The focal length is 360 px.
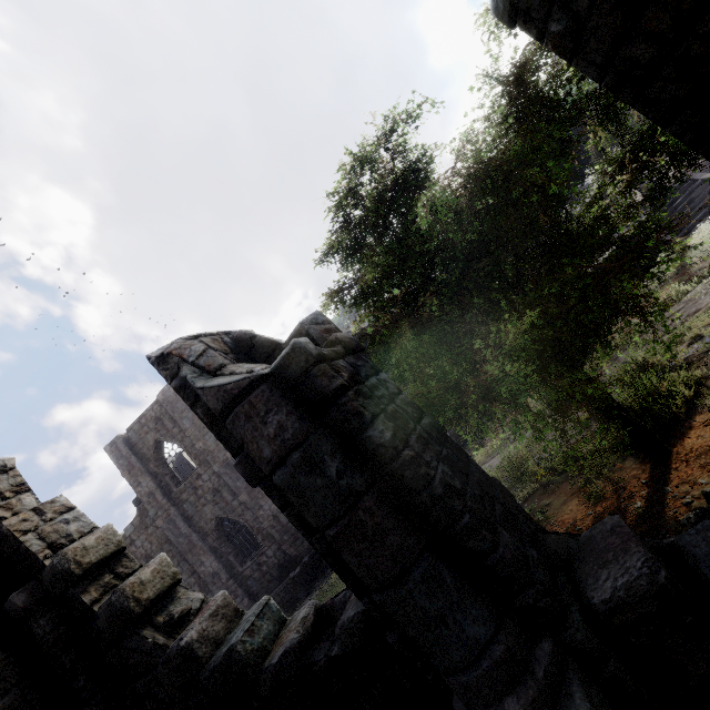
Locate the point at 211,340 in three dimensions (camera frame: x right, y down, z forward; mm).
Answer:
(-1682, -175, 4156)

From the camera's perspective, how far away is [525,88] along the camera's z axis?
4555mm

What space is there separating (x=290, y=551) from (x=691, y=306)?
2034 centimetres

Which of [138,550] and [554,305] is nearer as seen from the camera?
[554,305]

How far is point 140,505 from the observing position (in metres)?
21.4

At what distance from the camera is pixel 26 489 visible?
19.3ft

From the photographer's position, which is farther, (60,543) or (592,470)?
(592,470)

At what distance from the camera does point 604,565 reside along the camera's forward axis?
2902mm

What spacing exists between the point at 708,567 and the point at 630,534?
50cm

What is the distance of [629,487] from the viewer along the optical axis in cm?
647

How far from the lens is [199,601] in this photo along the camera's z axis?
191 inches

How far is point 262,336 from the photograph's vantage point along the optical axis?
438cm

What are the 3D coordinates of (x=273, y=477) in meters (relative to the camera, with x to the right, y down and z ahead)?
(-0.70, 1.05, 3.04)

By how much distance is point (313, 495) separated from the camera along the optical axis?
108 inches

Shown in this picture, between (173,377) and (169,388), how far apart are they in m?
20.5

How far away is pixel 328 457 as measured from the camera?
281 cm

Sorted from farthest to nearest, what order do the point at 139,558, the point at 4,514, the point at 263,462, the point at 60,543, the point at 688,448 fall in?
the point at 139,558
the point at 688,448
the point at 4,514
the point at 60,543
the point at 263,462

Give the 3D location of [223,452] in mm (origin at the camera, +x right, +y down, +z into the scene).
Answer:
(-7655, 5652, 20672)

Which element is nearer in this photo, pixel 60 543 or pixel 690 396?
pixel 60 543

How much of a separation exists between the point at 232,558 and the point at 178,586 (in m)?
18.0

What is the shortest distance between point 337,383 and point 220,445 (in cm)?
2003

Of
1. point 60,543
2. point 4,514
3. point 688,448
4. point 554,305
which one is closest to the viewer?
point 554,305

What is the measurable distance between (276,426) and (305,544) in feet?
63.9
